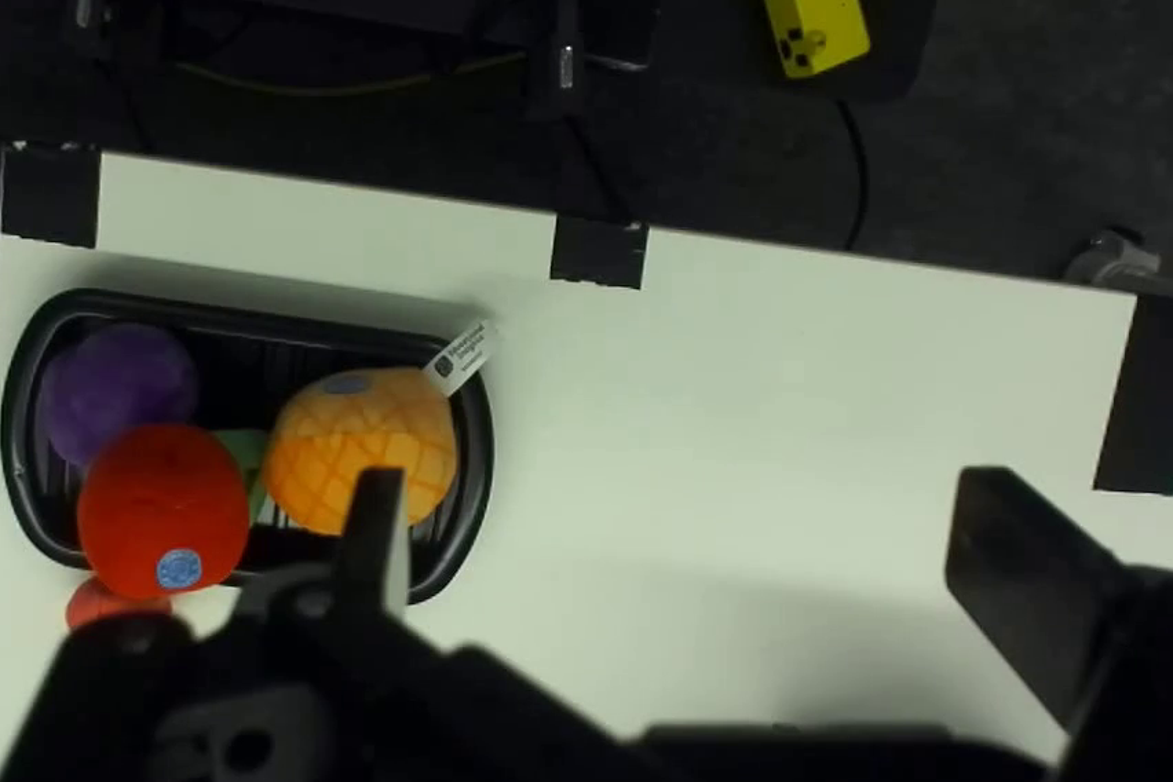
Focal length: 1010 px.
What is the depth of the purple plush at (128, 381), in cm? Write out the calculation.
Real span ~ 8.1 cm
Opposite edges: (40, 422), (188, 354)
Apparent span = sqrt((188 - 40)**2 + (422 - 354)**2) = 163 px
Distance from the camera = focal length * real span / apparent span = 1010 * 8.1 / 163 = 50.2 cm
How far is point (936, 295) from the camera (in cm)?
55.2
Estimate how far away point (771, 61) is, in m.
0.519
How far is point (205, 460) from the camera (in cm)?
46.7
